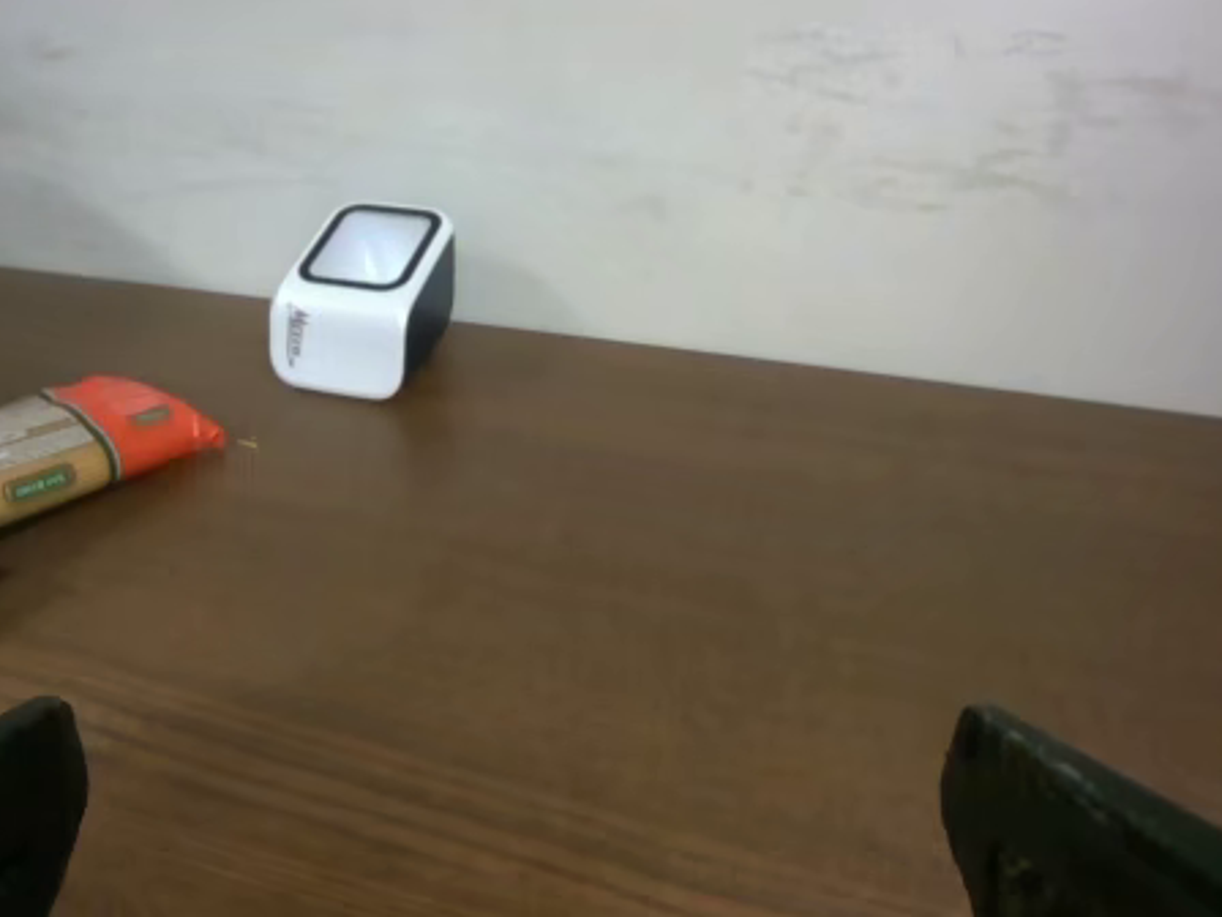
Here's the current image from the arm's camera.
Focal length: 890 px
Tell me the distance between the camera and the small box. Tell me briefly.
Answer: Somewhere near 536 millimeters.
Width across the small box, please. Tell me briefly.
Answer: Just about 112 millimeters.
